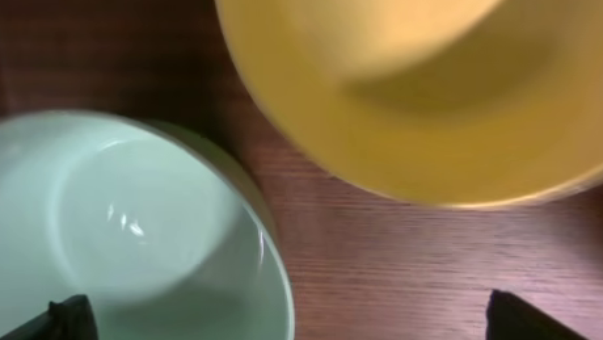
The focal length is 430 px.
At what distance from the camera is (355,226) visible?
165mm

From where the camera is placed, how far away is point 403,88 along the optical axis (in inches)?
5.72

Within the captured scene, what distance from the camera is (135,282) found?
17.8cm

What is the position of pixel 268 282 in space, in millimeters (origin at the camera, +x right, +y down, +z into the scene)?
(-13, 44, 166)

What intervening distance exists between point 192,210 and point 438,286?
10.1 cm

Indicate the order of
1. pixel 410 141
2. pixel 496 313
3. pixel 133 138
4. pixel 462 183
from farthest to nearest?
pixel 133 138 > pixel 410 141 > pixel 462 183 > pixel 496 313

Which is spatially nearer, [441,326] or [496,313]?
[496,313]

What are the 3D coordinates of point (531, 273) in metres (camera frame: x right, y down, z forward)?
(0.087, 0.039, 0.165)

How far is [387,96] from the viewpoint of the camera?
0.480 ft

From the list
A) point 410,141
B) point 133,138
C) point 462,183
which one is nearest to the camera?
point 462,183

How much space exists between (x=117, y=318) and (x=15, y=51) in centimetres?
11.5

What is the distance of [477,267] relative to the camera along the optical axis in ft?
0.545

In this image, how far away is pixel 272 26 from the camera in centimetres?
12.6

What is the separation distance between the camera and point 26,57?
0.504 feet

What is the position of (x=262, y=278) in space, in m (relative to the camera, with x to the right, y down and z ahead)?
(-0.015, 0.043, 0.169)

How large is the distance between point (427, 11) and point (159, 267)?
0.141 m

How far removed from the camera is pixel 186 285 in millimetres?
176

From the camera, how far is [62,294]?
0.175 m

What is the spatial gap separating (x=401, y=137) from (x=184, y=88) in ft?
0.259

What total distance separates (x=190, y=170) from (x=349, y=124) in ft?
0.210

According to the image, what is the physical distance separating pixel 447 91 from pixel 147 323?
15.1 cm

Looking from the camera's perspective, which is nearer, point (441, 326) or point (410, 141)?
point (410, 141)

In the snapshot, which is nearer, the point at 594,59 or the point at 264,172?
the point at 594,59
